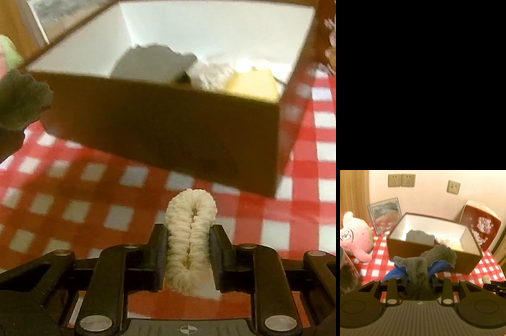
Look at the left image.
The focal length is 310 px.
Camera-to-pixel [150, 109] range in cm? Answer in JSON.

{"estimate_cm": 28.9}

Please give distance of pixel [250, 141] from the cream scrunchie @ [191, 236]. Measure in cm. Answer in JSON.

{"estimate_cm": 14.2}

Could you estimate how far the cream scrunchie @ [191, 236] is from the camera in cm? Answer in JSON.

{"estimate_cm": 13.7}

